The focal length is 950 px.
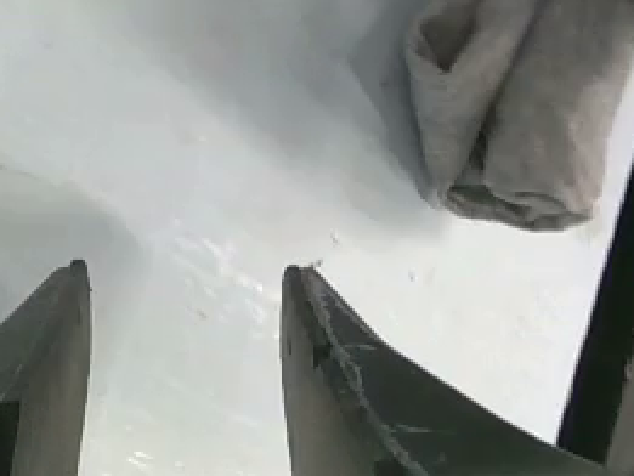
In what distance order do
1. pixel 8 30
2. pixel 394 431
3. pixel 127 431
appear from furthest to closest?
pixel 127 431
pixel 8 30
pixel 394 431

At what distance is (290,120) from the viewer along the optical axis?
20.1 cm

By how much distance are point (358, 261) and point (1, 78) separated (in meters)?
0.103

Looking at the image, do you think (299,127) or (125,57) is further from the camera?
(299,127)

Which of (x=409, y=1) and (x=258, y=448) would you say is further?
(x=409, y=1)

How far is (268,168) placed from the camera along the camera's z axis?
19.7 cm

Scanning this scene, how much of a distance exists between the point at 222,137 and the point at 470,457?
11.7 cm

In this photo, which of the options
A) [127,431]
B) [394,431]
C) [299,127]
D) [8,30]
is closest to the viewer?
[394,431]

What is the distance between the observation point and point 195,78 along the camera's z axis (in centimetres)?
17.9

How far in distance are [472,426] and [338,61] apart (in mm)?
135

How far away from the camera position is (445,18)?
0.724 ft

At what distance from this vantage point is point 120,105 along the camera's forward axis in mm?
166

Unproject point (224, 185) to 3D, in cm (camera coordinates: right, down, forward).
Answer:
(-1.9, -1.0, 18.8)

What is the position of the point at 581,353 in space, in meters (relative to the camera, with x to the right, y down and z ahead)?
(0.092, 0.040, 0.352)

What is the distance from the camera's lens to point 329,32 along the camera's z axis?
8.19 inches

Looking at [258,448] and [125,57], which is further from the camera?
[258,448]

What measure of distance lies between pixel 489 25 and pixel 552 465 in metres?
0.153

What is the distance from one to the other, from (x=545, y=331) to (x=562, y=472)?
0.228 m

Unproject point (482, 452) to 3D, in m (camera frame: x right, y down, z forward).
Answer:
(0.013, 0.018, 0.082)

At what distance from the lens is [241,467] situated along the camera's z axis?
0.658 ft

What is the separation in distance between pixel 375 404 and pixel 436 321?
0.160 meters

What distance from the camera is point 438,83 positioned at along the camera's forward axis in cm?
21.3

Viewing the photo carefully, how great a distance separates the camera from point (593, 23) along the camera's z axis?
0.215 meters
